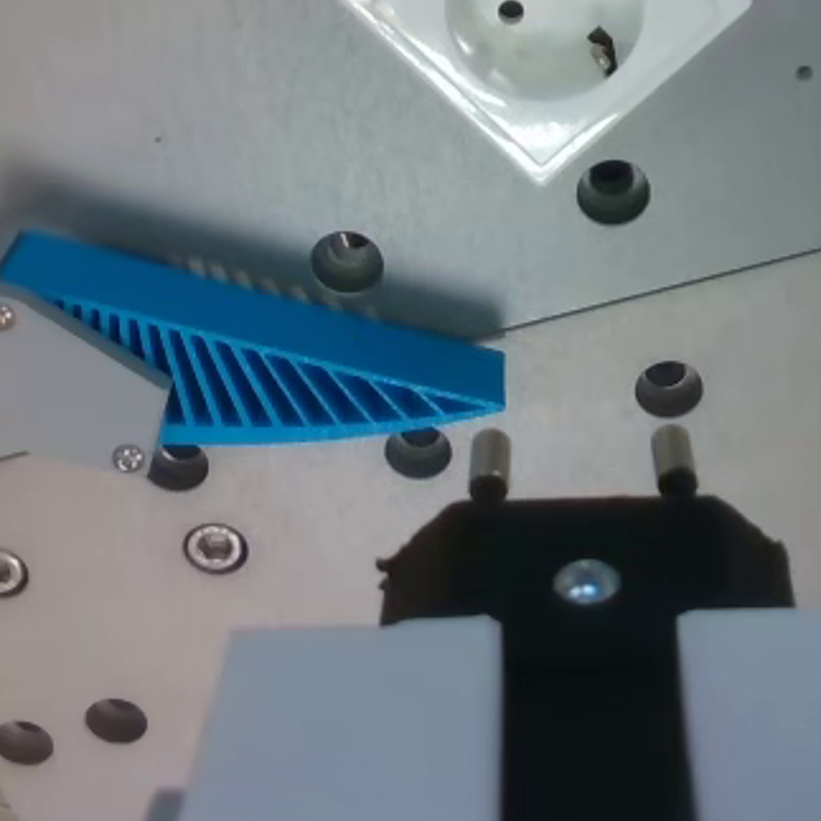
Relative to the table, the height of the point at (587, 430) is 0.0 centimeters.
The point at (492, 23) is 3.7 centimeters above the table.
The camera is 34.0 centimeters above the table.
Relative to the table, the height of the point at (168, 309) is 2.9 centimeters.
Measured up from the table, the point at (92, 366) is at 4.0 centimeters.
